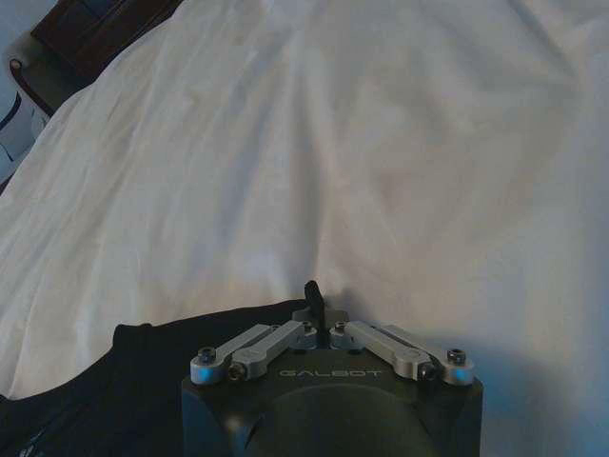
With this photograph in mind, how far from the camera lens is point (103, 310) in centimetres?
33.9

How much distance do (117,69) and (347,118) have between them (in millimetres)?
982

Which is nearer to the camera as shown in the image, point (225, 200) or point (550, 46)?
point (550, 46)

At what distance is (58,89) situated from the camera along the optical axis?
8.419 ft

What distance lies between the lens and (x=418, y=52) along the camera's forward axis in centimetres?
28.8

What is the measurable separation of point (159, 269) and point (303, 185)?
14.9 cm

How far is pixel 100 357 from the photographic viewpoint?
11.73 inches

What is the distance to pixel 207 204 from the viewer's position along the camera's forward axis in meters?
0.344

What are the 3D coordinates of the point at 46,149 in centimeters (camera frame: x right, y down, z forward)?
(-72.3, -23.5, 105.0)

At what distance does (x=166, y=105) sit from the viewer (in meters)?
0.581

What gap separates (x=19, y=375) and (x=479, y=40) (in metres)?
0.495

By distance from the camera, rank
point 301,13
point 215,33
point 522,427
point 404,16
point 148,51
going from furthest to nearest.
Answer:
1. point 148,51
2. point 215,33
3. point 301,13
4. point 404,16
5. point 522,427

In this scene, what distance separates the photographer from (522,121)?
199mm

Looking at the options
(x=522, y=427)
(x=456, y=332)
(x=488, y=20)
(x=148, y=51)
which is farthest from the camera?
(x=148, y=51)

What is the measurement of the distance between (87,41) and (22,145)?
133.1 cm

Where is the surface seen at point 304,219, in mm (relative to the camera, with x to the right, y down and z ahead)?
(3, -9, 268)

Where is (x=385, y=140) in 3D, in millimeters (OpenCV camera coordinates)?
(59, -63, 257)

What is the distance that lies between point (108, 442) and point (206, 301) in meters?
0.108

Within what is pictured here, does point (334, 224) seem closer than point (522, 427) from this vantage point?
No

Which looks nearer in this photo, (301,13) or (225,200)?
(225,200)

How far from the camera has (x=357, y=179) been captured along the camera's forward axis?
0.256m

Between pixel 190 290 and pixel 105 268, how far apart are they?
0.143 m

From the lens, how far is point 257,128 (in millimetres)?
371
